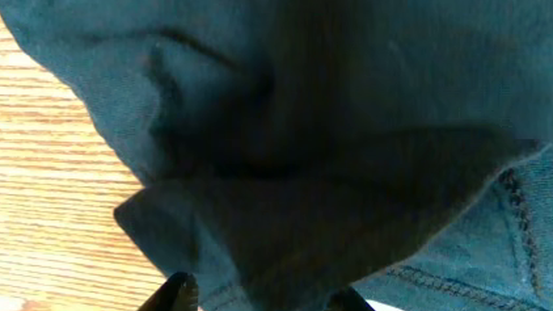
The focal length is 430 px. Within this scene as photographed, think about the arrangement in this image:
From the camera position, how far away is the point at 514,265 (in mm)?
108

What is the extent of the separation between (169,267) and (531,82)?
11.5cm

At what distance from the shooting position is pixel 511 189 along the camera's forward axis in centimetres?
10.2

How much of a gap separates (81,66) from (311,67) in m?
0.067

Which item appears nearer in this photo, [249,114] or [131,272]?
[249,114]

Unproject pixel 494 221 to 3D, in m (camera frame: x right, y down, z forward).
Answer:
(0.054, 0.016, 0.107)

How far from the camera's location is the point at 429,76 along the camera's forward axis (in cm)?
10.6

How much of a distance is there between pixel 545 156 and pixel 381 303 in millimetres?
66

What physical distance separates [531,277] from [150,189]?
10.8 cm

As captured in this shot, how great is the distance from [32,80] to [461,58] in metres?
0.127

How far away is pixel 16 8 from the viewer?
12.1 cm

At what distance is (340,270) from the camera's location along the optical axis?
107 mm

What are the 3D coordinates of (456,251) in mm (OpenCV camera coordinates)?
(48, 26, 116)

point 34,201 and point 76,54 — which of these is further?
point 34,201

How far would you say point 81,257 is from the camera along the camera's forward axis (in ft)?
0.532

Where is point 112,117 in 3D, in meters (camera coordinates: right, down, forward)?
(-0.049, -0.011, 0.125)

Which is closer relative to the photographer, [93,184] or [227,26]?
[227,26]

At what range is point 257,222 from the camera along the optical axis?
0.390 feet

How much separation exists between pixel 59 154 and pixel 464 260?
13.1cm

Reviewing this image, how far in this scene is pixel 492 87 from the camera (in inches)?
4.09

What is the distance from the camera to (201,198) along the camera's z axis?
12.6 cm
